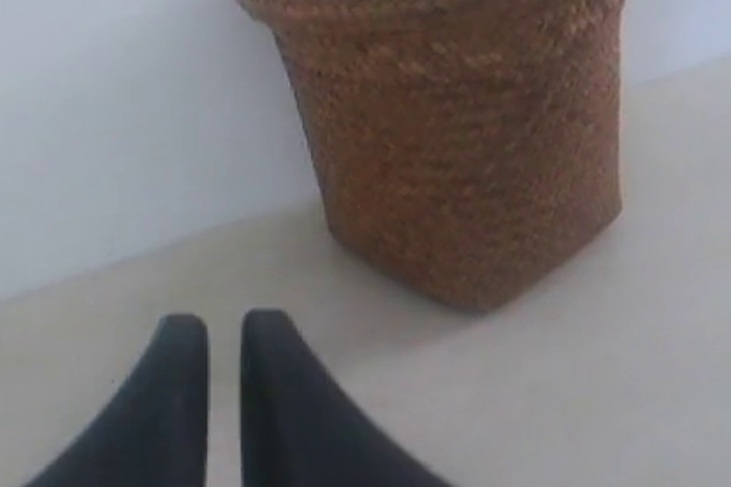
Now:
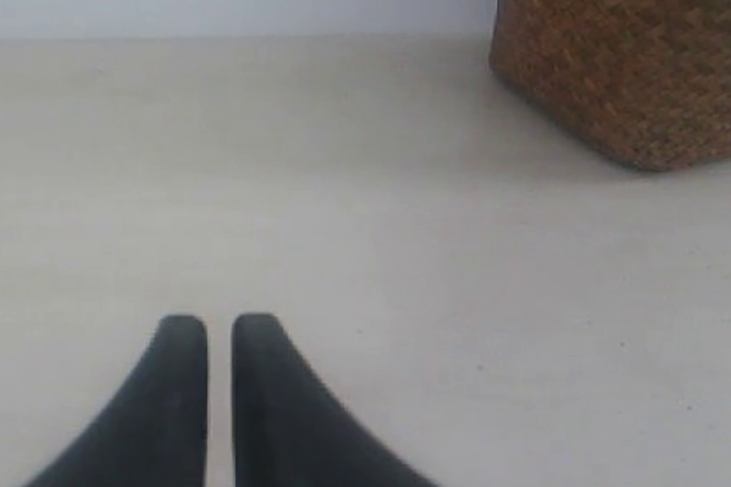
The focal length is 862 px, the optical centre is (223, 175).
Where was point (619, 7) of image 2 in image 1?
[410, 195]
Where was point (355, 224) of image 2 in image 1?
hidden
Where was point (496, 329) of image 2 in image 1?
out of view
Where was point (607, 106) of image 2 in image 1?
[430, 270]
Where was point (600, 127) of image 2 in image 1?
[431, 286]
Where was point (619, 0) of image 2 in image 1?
[408, 189]
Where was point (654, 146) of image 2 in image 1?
[478, 293]
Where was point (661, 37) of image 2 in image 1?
[451, 212]
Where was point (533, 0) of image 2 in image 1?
[344, 192]
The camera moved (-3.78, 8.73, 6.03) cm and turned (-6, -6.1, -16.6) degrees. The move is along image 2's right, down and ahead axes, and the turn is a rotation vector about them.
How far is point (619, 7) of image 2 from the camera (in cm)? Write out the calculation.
Same point in image 1: (410, 195)
Lens distortion: small
With the camera's turn undone = (410, 195) rotated by (6, 6.1, 16.6) degrees = (507, 173)
Parallax in y = 173 - 7 = 166 px
Pixels from centre = 173 - 175 = -2 px
Depth = (focal length · move down - pixels from centre · move ahead) / parallax = (862 · 8.73 - (-2) · 6.03) / 166 = (7525.26 - (-12.06)) / 166 = 7537.32 / 166 = 45.4 cm
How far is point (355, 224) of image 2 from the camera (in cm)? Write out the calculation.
Same point in image 1: hidden, so can't triangulate
Depth by eye ≈ 46.1 cm
